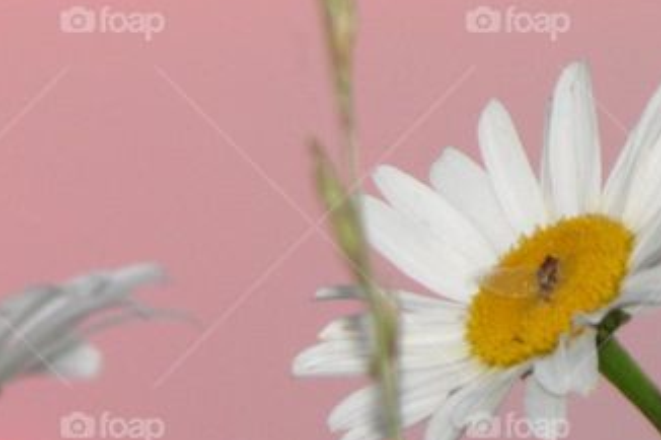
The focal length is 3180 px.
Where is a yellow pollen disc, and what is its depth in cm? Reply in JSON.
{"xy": [548, 288], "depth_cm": 24.3}
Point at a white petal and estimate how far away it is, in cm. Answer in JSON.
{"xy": [643, 140], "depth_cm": 25.0}
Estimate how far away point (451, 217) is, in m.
0.263
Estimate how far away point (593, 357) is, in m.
0.230
